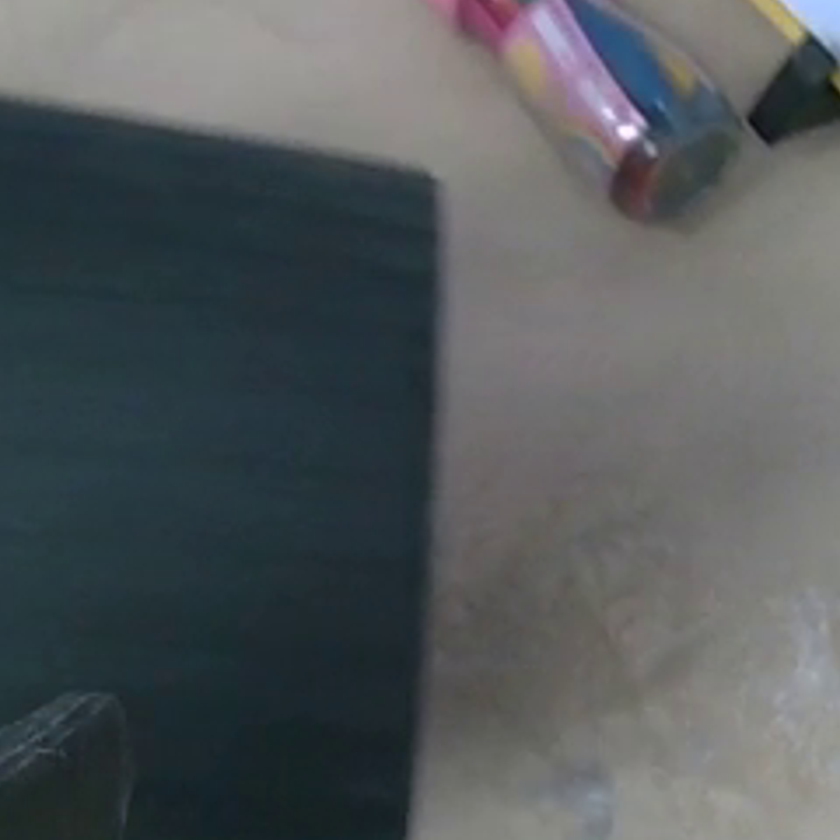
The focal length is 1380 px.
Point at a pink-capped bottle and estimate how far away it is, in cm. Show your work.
Location: (631, 110)
Endpoints: (523, 92), (614, 1)
Span in the image = √((614 - 523)² + (92 - 1)²) = 129 px
Physical span ≈ 3.7 cm
Depth = focal length · physical span / span in the image = 1380 · 3.7 / 129 = 39.6 cm
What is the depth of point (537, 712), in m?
0.408
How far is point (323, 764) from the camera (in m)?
0.232
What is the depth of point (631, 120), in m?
0.385
